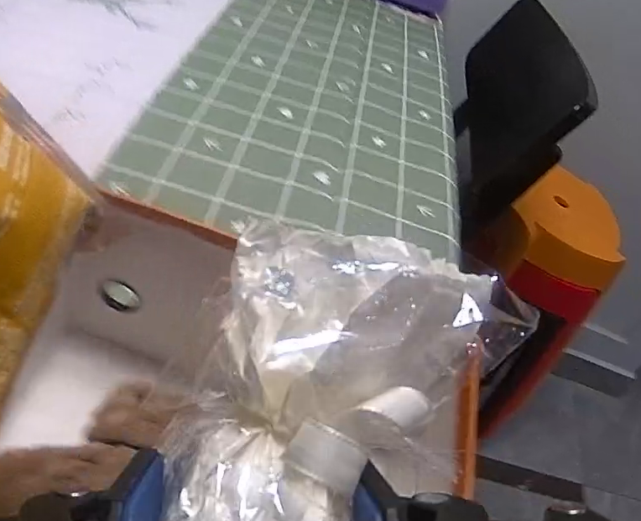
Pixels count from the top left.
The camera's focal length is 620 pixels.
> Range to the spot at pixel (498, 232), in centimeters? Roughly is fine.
100
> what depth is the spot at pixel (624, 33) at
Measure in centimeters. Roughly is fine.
101
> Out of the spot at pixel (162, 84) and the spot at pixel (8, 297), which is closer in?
spot at pixel (8, 297)
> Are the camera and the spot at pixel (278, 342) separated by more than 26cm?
nope
